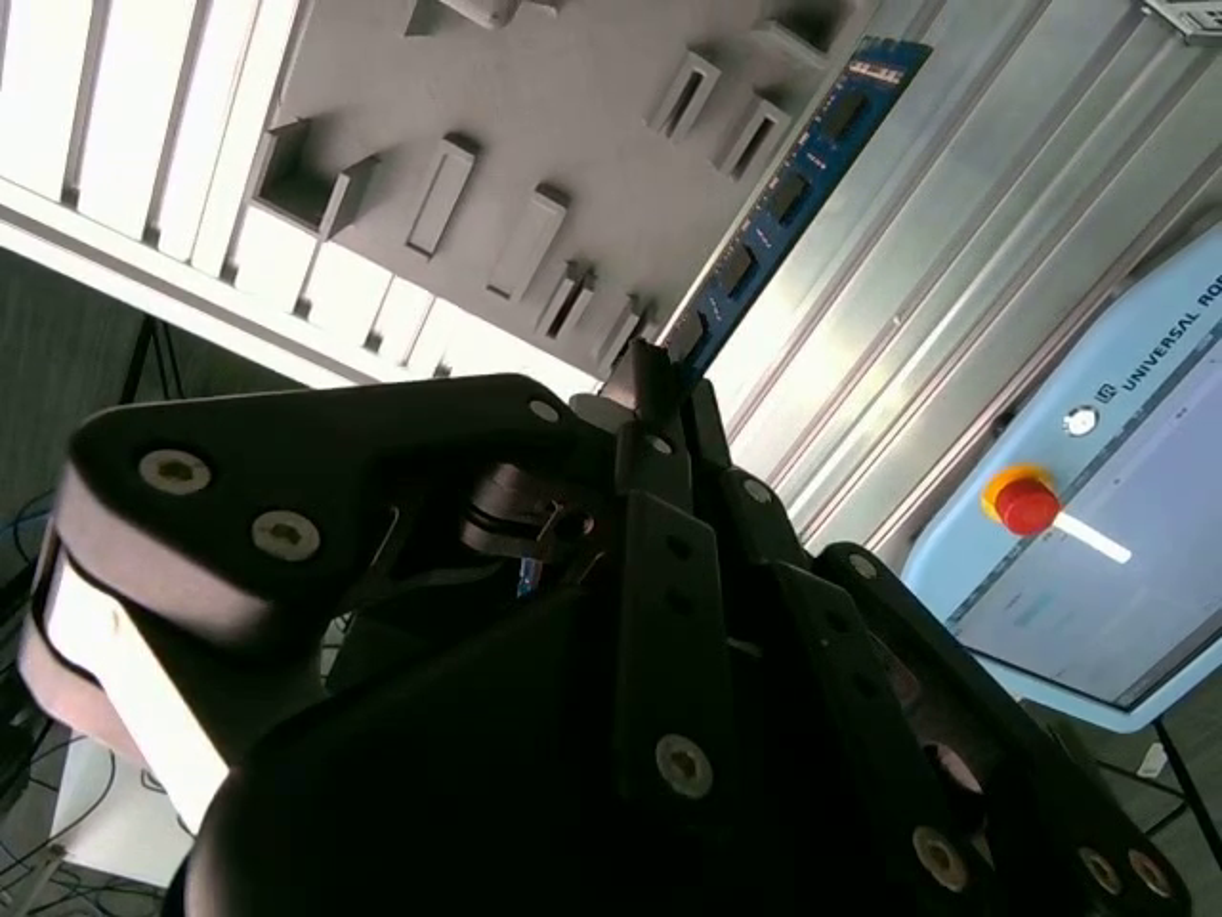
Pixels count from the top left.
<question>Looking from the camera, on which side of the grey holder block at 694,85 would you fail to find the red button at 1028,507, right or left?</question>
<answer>left</answer>
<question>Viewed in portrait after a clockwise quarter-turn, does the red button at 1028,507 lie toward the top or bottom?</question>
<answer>bottom</answer>
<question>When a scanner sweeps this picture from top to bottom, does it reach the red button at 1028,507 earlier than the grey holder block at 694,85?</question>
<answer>no</answer>
